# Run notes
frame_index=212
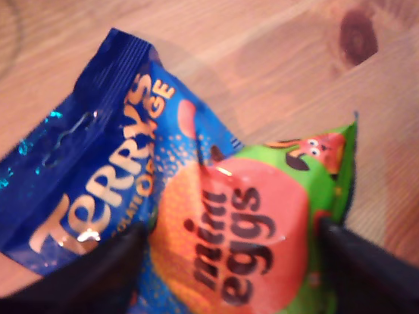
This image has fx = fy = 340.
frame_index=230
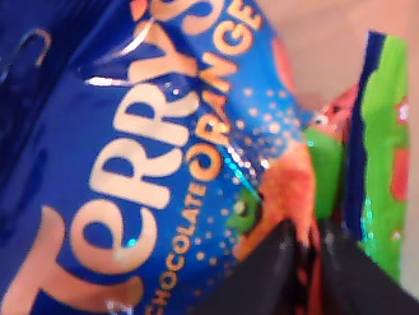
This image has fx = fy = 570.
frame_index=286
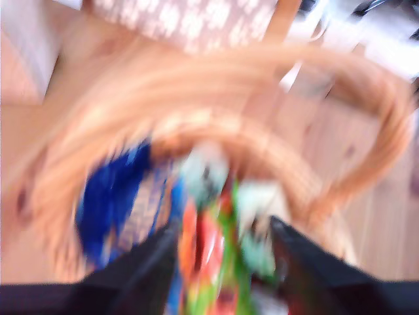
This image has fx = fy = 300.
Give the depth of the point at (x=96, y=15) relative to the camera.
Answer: Approx. 40.9 centimetres
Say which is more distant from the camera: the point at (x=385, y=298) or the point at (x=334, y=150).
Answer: The point at (x=334, y=150)
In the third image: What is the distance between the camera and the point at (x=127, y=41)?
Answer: Approx. 39.3 centimetres
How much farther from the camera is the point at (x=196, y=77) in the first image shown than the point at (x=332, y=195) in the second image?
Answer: 4.8 centimetres
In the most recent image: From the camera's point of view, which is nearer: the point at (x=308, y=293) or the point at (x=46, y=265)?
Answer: The point at (x=308, y=293)
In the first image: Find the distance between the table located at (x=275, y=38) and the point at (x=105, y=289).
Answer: Approx. 14.7 centimetres
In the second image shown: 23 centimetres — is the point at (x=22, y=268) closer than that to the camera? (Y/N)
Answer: Y
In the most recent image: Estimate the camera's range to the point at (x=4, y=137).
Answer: Approx. 30.8 centimetres
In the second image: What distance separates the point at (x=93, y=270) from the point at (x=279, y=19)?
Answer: Approx. 8.7 centimetres
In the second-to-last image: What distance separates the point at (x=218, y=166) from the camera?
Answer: Approx. 12.7 centimetres
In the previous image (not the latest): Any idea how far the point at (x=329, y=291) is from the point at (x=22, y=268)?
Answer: Approx. 6.5 centimetres
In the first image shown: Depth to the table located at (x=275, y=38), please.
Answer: Approx. 18.4 centimetres
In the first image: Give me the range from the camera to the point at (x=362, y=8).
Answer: Approx. 20.3 centimetres
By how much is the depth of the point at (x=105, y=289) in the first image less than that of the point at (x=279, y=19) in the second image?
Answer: 6.6 centimetres
